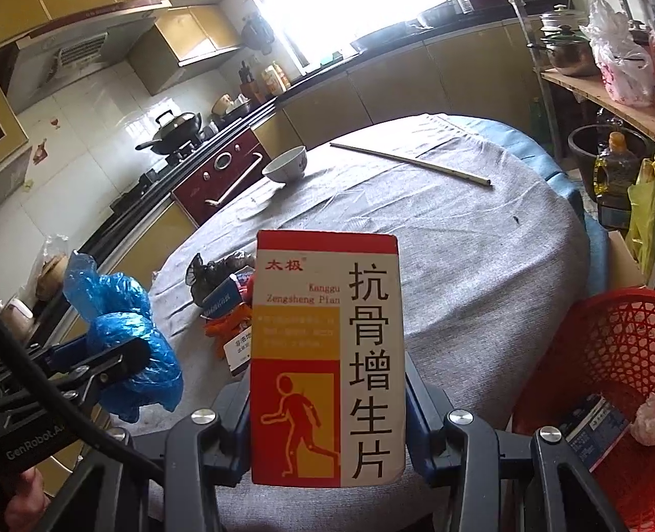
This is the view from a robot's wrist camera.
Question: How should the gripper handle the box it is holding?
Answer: Grip it gently by its sides so the cardboard isn't crushed.

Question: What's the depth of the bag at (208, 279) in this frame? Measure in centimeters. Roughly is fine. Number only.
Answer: 45

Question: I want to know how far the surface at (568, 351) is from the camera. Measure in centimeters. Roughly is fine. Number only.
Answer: 23

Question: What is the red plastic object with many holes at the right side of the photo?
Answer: A plastic basket

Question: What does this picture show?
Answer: A gripper holds a medicine box with Chinese writing in front of a cloth-covered round table in a kitchen.

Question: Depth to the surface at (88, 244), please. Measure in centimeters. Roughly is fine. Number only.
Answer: 108

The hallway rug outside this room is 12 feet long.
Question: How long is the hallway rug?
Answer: 12 feet

